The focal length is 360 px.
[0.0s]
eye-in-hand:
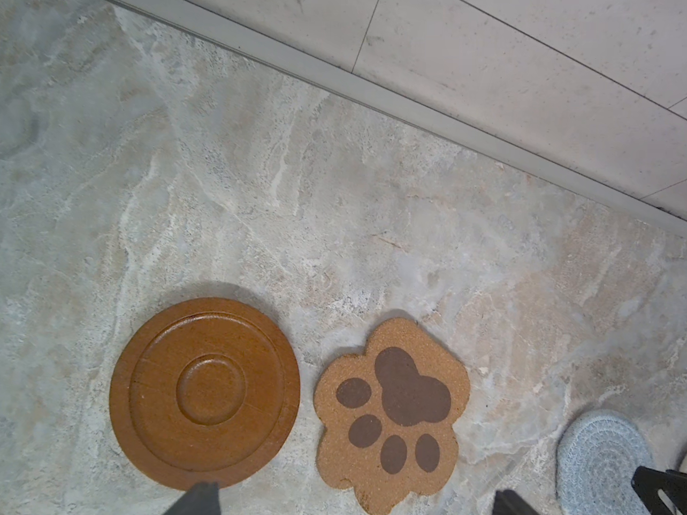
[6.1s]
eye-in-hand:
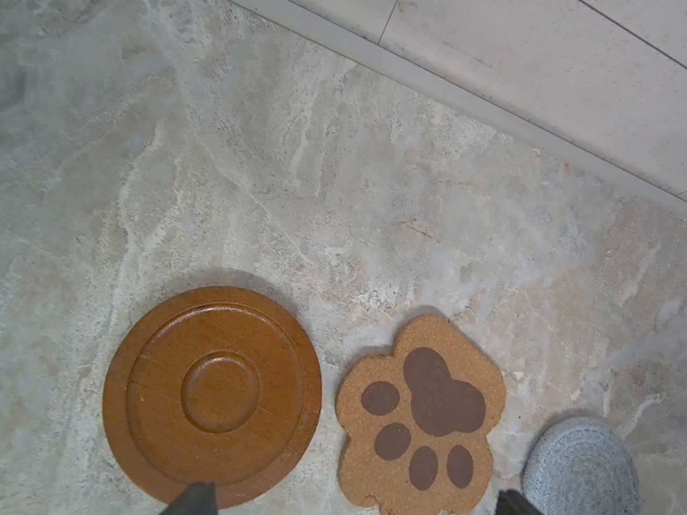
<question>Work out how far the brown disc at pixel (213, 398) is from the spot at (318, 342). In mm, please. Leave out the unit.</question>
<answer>64</answer>
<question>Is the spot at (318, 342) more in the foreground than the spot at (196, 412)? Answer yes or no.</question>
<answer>no</answer>
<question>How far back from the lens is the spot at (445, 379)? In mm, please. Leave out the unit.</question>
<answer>230</answer>
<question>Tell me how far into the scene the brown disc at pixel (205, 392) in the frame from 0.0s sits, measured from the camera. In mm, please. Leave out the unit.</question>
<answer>224</answer>
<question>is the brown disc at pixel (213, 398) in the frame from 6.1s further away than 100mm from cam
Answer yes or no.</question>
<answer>yes</answer>
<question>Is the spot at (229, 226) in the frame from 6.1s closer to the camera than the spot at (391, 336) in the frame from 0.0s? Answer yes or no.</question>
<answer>yes</answer>
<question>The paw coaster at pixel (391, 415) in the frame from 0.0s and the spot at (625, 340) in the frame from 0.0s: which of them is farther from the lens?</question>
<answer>spot at (625, 340) in the frame from 0.0s</answer>
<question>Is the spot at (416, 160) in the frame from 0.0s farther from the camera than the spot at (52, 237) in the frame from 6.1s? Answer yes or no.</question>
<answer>yes</answer>
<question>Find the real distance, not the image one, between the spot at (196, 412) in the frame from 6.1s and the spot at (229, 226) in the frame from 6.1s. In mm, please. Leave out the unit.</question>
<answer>99</answer>
